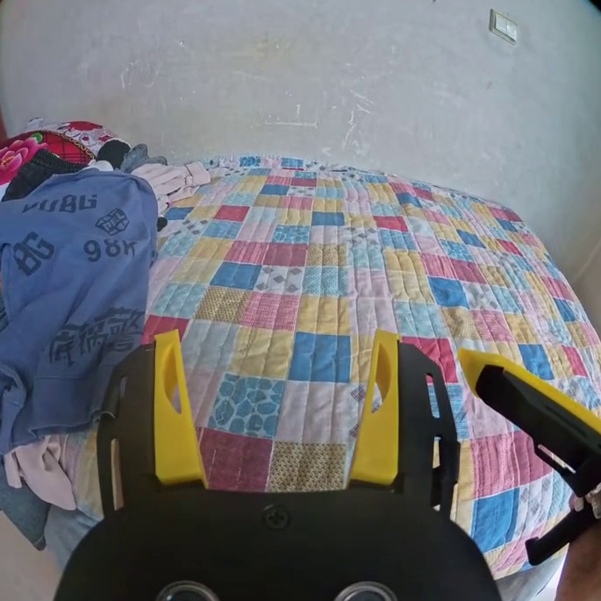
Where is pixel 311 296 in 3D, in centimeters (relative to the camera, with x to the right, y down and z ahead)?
(1.7, -0.6, 36.2)

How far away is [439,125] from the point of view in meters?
0.602

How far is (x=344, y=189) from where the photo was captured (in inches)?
25.52

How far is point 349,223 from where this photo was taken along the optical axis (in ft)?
1.692

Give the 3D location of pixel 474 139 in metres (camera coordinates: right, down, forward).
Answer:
(0.572, -0.536, 0.601)

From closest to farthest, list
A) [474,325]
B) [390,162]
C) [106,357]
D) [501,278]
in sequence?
[106,357] → [474,325] → [501,278] → [390,162]

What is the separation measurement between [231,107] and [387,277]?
71.2 centimetres

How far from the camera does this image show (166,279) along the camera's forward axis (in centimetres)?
37.7

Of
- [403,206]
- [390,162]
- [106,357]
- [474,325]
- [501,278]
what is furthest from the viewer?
[390,162]

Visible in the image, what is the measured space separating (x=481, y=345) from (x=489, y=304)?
0.366 feet

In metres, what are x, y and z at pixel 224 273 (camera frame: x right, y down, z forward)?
(-0.124, -0.046, 0.390)

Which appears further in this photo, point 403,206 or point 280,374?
point 403,206

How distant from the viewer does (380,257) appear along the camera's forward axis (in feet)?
1.425

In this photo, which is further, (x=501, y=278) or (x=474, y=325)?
(x=501, y=278)

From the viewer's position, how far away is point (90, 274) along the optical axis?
0.928ft

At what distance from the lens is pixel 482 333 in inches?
12.67

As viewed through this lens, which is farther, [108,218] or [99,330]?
[108,218]

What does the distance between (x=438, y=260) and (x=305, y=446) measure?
0.414 m

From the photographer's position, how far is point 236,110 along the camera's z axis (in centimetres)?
64.1

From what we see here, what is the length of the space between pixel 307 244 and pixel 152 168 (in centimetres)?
51.1

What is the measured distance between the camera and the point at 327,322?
0.329m

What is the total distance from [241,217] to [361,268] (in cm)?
29.0

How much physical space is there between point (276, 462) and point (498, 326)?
0.393m
